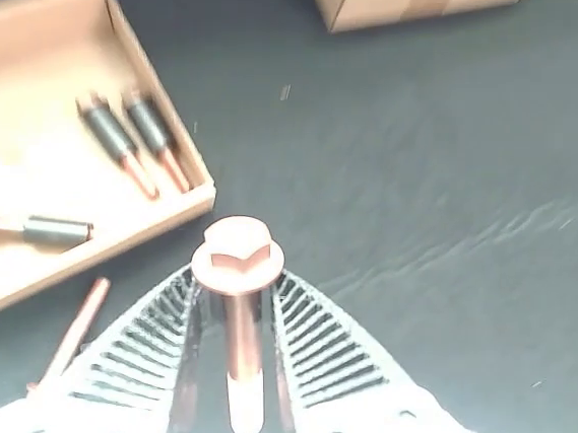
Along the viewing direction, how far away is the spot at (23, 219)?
257 millimetres

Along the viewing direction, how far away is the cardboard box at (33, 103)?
273 millimetres

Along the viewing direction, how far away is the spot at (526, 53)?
388 millimetres

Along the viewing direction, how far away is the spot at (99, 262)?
261 millimetres

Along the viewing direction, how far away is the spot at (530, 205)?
352 millimetres

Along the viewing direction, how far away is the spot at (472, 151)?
351 millimetres

